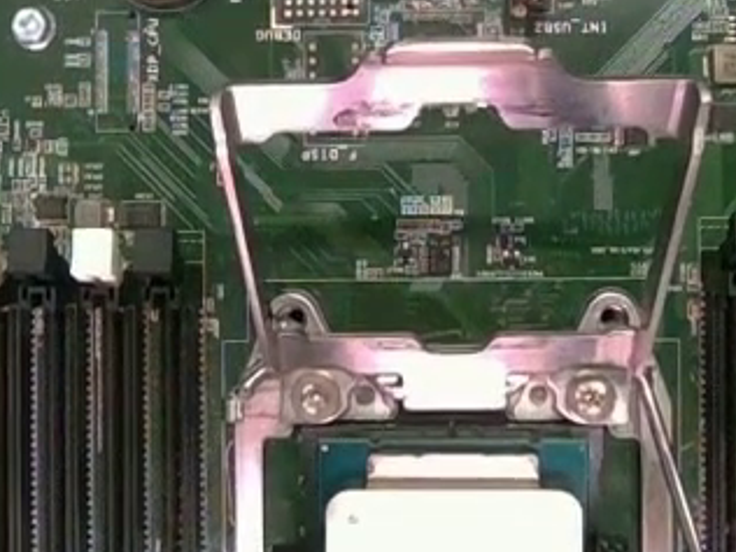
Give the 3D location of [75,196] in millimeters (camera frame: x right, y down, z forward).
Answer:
(-52, -14, 166)

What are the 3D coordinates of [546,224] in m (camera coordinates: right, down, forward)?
(0.031, -0.009, 0.161)

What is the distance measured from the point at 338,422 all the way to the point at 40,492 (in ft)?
0.178

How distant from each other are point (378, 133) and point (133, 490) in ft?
0.248

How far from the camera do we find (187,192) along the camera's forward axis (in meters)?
0.165

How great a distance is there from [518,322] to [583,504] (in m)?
0.032

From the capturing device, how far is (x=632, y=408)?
0.524 feet

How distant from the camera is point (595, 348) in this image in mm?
153

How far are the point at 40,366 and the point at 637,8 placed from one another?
12.2 cm

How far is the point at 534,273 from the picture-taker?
162 millimetres

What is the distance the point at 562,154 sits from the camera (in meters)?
0.160

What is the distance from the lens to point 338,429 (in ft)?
0.529

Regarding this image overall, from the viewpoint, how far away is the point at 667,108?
0.116 metres

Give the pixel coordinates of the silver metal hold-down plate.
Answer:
[460,96]

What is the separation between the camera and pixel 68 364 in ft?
0.539
